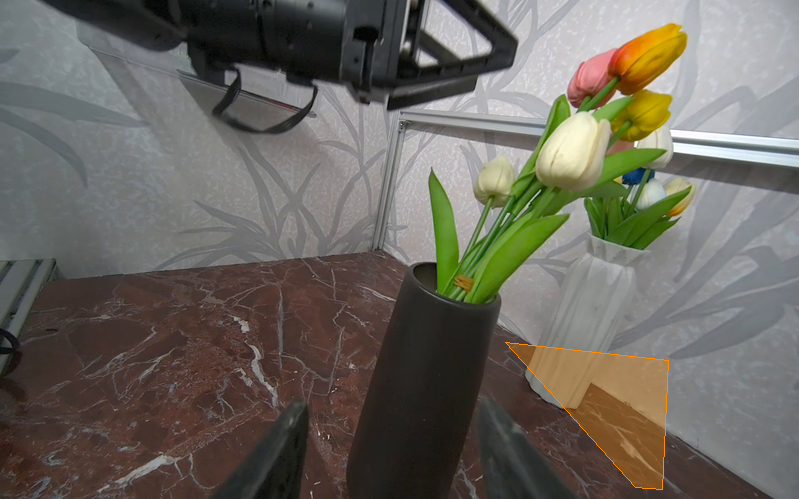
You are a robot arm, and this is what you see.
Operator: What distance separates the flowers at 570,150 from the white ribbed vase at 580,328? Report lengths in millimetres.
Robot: 317 millimeters
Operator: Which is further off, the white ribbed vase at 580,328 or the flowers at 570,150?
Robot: the white ribbed vase
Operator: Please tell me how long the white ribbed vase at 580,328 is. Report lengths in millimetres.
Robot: 238 millimeters
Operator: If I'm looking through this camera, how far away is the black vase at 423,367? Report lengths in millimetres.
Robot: 192 millimeters
